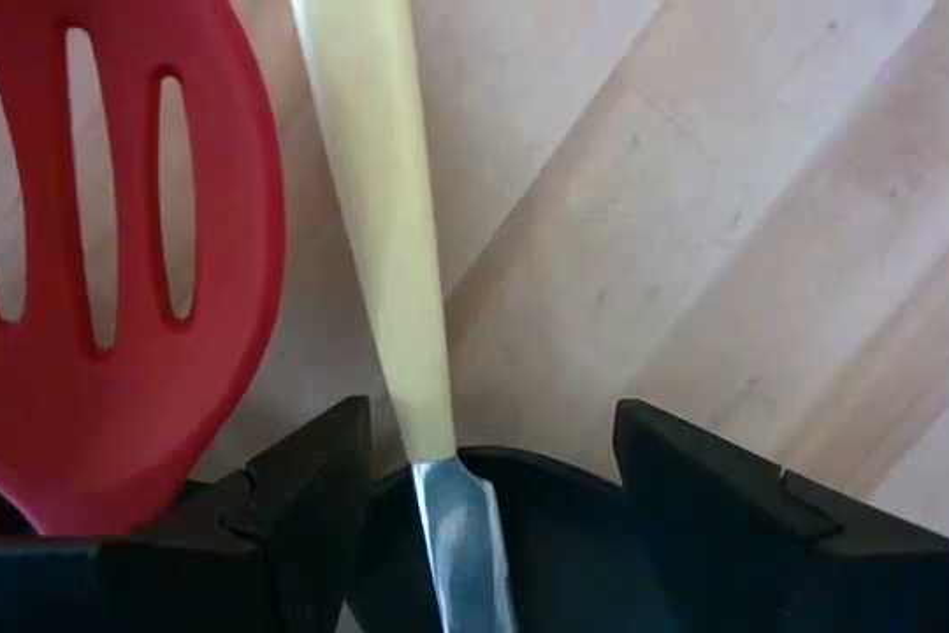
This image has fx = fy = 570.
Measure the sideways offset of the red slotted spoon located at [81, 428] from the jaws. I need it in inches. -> left: 2.5
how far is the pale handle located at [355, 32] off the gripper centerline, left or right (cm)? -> left: 2.4
